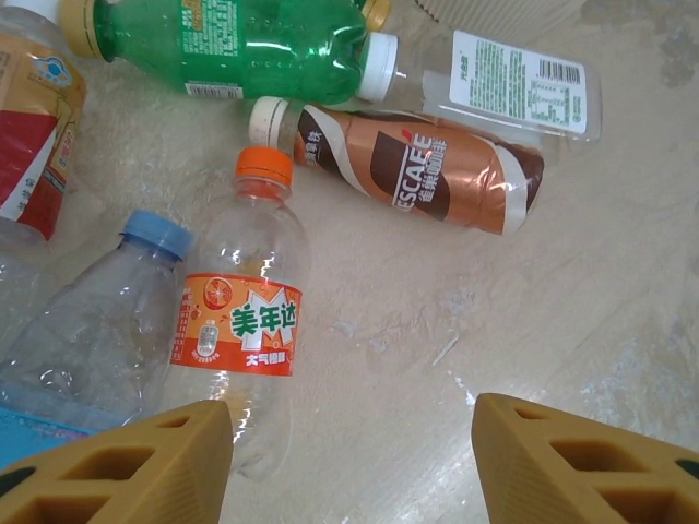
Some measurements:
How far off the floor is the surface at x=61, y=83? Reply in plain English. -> It's 0.041 m up.
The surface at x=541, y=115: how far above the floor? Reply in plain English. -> It's 0.041 m up.
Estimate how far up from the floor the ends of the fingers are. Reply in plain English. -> I'd estimate 0.153 m.
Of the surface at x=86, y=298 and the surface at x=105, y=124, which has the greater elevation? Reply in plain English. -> The surface at x=86, y=298 is higher.
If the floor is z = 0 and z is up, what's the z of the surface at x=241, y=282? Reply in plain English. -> It's 0.058 m up.
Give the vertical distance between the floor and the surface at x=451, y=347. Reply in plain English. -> It's 0.000 m up.
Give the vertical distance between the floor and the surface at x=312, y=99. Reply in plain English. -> Its height is 0.024 m.
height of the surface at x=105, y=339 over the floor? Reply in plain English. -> Its height is 0.041 m.
